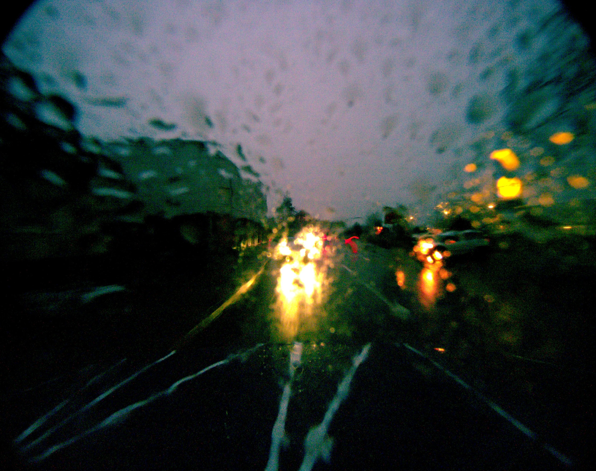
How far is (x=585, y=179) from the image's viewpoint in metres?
6.78

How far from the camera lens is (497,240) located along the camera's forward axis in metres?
18.1

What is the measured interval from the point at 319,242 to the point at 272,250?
41.0ft

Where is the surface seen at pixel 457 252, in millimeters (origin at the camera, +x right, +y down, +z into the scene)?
(9027, 845, 11935)

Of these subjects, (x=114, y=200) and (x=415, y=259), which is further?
(x=114, y=200)

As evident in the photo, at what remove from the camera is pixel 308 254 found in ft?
46.5

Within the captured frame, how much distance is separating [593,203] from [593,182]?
70 cm

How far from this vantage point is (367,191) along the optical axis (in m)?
20.4

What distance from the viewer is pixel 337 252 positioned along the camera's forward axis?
60487 mm

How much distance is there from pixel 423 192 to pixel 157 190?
21987 millimetres

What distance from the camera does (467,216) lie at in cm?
2111

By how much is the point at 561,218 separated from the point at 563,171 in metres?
49.0

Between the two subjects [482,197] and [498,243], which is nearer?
[498,243]

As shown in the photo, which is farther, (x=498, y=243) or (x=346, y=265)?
(x=498, y=243)

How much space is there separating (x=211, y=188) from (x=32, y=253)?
37.9 feet

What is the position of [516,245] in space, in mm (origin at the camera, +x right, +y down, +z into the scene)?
(16463, 584, 15859)

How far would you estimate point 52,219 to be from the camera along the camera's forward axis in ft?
21.9

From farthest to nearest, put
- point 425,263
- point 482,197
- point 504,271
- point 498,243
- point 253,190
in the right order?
point 253,190
point 482,197
point 498,243
point 425,263
point 504,271

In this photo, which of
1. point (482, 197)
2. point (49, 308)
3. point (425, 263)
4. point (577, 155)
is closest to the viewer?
point (49, 308)

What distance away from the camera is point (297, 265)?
45.8 ft

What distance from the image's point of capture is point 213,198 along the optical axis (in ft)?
56.9

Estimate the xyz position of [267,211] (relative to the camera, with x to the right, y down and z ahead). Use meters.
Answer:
(-5.91, -4.94, 38.61)

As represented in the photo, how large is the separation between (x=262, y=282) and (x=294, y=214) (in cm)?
5464
